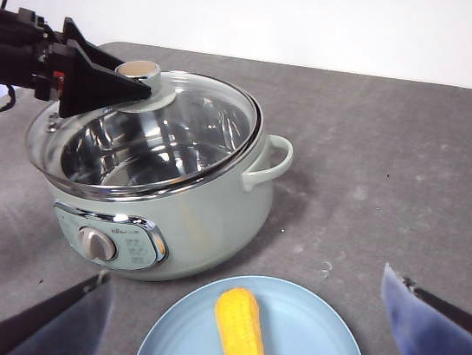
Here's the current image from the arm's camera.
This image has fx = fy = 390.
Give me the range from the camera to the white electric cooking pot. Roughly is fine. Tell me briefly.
From the viewpoint of this photo, the white electric cooking pot is 34 cm away.
